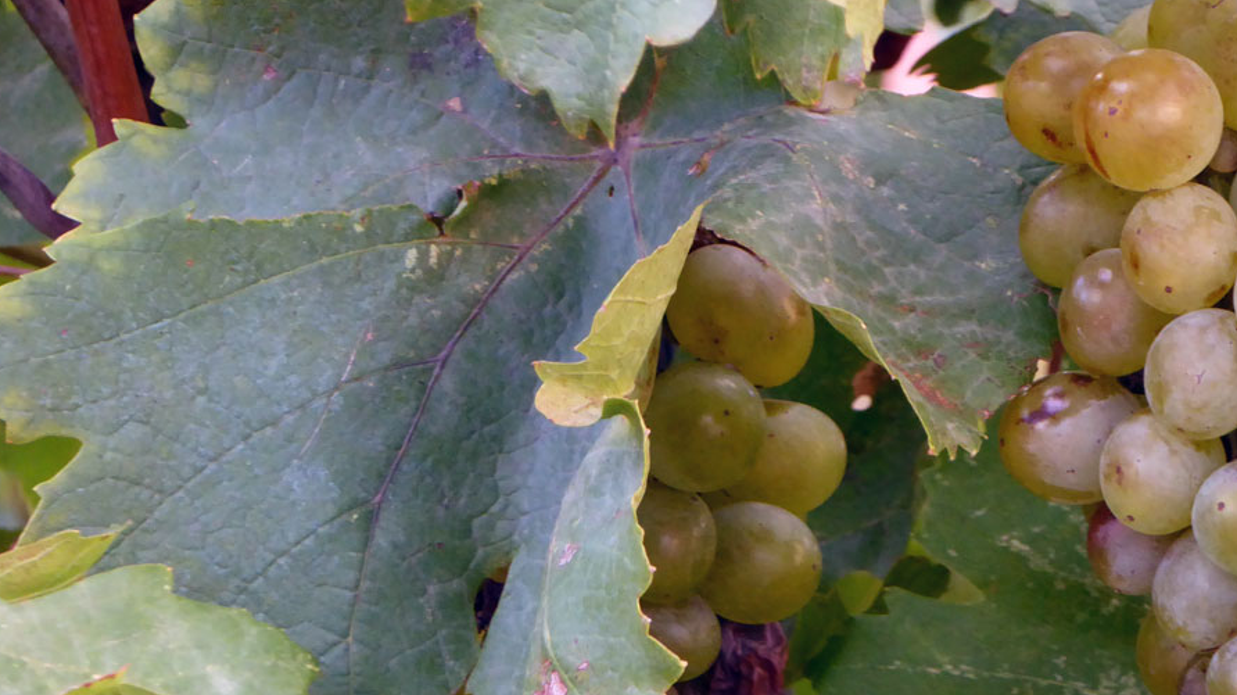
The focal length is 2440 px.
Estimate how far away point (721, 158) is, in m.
0.282
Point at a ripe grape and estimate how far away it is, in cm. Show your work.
Pixel: (1148, 119)
Opposite edges: (1076, 132), (1222, 107)
Size in pixels = √((1222 - 1076)² + (132 - 107)²) = 148 px
Real size ≈ 1.5 cm
Distance = focal length · real size / size in pixels = 2440 · 1.5 / 148 = 24.7 cm
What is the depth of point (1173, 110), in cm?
25.2
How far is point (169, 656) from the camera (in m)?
0.236
